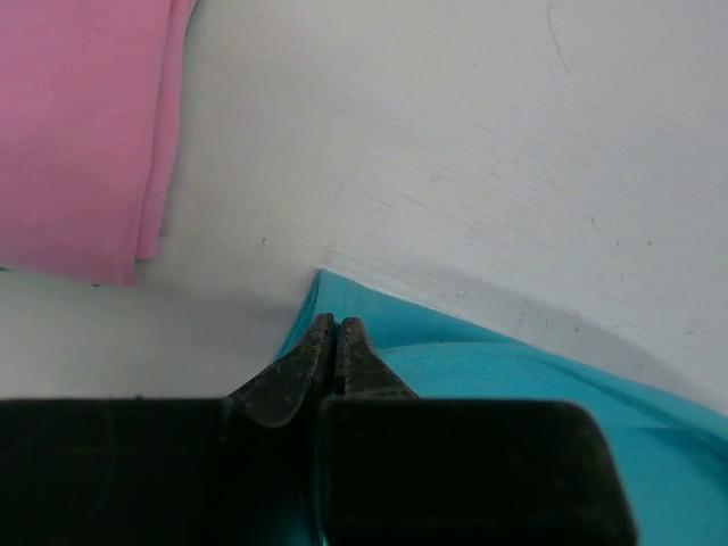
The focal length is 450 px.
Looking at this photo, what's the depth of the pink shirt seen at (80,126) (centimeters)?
16.2 cm

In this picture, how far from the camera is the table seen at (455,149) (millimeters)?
234 mm

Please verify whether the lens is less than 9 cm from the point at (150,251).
no

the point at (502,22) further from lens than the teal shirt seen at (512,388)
yes

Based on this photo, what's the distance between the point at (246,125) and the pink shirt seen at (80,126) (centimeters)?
7.5 cm

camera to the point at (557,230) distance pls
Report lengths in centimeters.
24.0 cm

